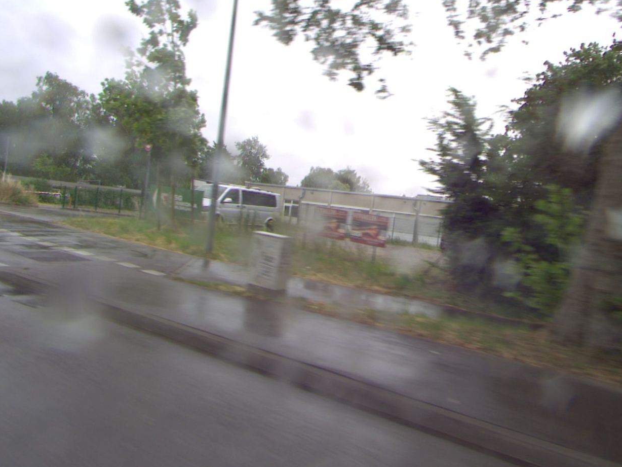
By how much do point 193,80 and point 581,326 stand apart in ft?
44.2

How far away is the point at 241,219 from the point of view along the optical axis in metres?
16.9

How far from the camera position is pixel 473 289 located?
1168 cm

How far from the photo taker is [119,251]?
11.6 m

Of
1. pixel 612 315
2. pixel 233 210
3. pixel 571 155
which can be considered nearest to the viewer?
pixel 612 315

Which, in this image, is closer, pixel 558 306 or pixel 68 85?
pixel 558 306

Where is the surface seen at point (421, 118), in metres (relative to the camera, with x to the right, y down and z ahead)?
(2.77, -2.76, 12.19)

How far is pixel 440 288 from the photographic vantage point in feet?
38.7

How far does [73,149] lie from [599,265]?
78.4 metres

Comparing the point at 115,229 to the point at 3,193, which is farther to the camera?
the point at 3,193

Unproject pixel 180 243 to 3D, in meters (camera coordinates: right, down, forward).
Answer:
(-3.34, 0.23, 13.56)

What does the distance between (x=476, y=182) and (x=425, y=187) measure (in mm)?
1336

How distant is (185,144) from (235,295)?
9.46 meters

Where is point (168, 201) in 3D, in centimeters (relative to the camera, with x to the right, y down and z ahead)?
(-513, -116, 1904)

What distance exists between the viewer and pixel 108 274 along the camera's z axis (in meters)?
8.77

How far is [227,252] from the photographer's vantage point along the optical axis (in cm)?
1303

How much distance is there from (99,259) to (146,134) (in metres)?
6.80

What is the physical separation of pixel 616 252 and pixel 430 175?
7.48 m

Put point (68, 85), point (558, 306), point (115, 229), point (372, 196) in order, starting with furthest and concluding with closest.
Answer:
point (68, 85) > point (372, 196) > point (115, 229) > point (558, 306)

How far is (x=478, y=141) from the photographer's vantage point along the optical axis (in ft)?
37.7

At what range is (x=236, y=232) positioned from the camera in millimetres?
17066

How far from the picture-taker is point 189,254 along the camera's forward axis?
12.3 m

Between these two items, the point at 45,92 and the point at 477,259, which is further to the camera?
the point at 45,92
